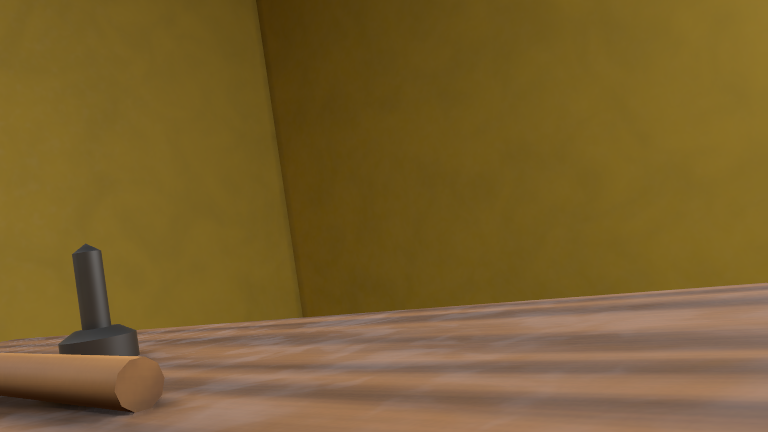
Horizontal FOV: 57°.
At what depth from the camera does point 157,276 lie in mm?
4102

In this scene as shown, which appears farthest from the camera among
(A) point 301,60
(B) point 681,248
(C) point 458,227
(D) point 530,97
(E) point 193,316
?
(A) point 301,60

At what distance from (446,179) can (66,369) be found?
3.77m

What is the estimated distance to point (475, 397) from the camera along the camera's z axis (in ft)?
0.65

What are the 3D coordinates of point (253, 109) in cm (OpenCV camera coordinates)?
(-88.1, -71.9, 481.3)

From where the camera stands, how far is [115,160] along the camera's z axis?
4.01m

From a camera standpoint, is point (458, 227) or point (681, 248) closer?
point (681, 248)

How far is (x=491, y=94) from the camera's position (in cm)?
377.9

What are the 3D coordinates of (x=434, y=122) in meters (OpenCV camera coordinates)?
(0.286, -0.529, 4.035)

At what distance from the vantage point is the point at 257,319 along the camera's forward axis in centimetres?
458.6

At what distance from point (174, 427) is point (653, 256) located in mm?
3321

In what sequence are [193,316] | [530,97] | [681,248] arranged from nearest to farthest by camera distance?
[681,248] → [530,97] → [193,316]

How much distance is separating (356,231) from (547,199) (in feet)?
4.42

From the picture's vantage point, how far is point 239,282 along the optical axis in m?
4.52

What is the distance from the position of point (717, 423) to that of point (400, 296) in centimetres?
416.7

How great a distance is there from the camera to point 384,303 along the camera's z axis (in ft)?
14.36

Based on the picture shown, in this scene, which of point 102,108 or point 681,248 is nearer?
point 681,248

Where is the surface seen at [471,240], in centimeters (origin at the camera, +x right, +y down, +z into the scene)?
(48.2, 13.5, 392.4)

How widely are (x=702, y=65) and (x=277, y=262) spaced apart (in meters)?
2.86

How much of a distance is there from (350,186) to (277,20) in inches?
51.06

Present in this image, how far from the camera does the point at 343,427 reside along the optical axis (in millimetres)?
188

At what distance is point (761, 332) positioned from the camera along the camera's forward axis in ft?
0.75

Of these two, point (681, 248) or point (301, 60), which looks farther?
point (301, 60)
